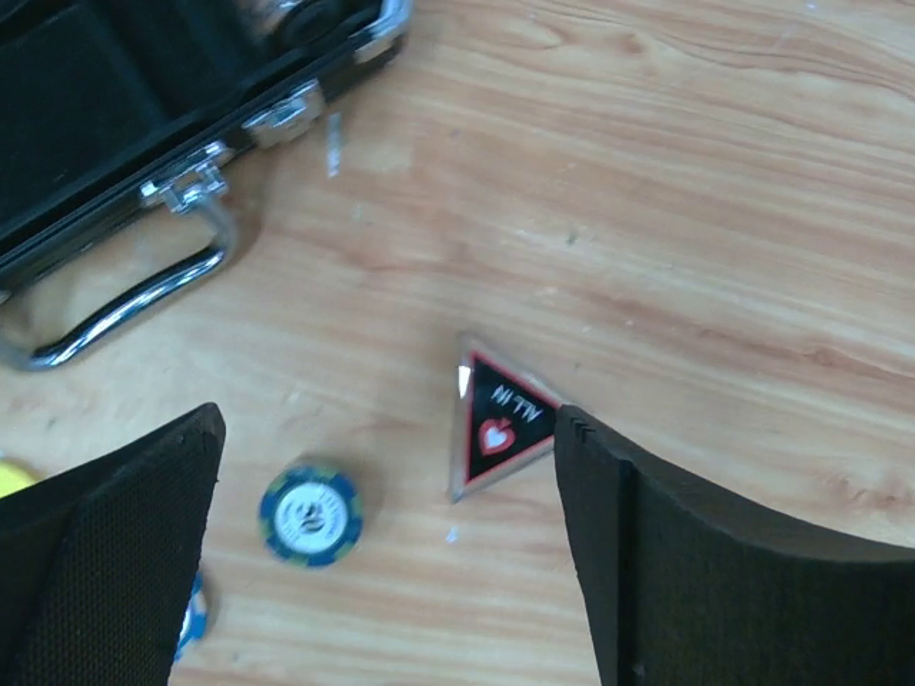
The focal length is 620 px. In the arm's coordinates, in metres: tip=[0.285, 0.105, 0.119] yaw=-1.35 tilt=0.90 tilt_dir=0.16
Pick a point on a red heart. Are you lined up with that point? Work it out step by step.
Red heart: pixel (499, 422)
Where the gripper would land if lowered straight down: (382, 395)
Gap right in the image ≈ 0.048 m
Gap up in the image ≈ -0.011 m
Image right, in the arm's axes = (cos(yaw), sin(yaw)) = (cos(-1.35), sin(-1.35)) = (0.219, -0.976)
Image up, in the arm's axes = (-sin(yaw), cos(yaw)) = (0.976, 0.219)
Move = gap right × image right + gap up × image up = 0.048 × (0.219, -0.976) + (-0.011) × (0.976, 0.219) = (0.000, -0.049) m
Target = tip + move = (0.285, 0.105) + (0.000, -0.049) = (0.285, 0.056) m
Distance to move = √(0.000² + (-0.049)²) = 0.049 m
Lined up (within 0.02 m)? 0.049 ≥ 0.02, so no
